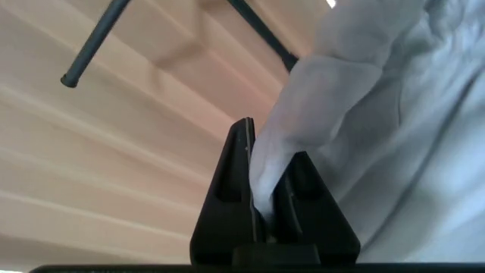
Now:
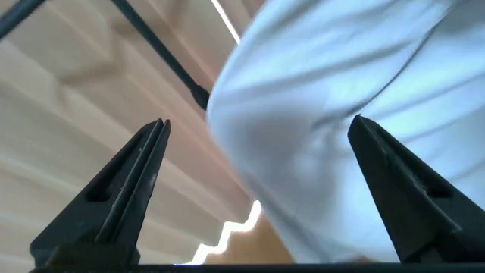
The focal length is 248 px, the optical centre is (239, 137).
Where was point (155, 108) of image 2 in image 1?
[239, 84]
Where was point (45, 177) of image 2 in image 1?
[147, 155]
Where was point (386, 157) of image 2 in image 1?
on the gripper
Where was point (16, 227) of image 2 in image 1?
[130, 197]
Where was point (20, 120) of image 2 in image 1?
[125, 106]
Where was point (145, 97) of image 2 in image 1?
[229, 74]
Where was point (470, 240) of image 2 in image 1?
on the gripper
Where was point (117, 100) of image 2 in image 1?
[204, 79]
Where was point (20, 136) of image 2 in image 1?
[126, 120]
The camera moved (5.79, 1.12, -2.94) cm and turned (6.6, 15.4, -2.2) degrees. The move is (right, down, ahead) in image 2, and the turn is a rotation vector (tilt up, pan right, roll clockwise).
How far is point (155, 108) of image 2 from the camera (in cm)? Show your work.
Match in image 1: (239, 84)
Lens distortion: small
With the camera's turn undone = (239, 84) rotated by (-6.6, -15.4, 2.2) degrees = (173, 111)
Shift in x = 173 - 155 = 18 px
Pixels from centre = 173 - 239 = -66 px
Depth = (focal length * move right - pixels from centre * move ahead) / shift = (248 * 5.79 - (-66) * (-2.94)) / 18 = (1435.92 - 194.04) / 18 = 1241.88 / 18 = 69.0 cm
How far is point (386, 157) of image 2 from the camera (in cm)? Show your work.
Match in image 1: it moves with the camera, so can't triangulate
Depth ≈ 11.8 cm
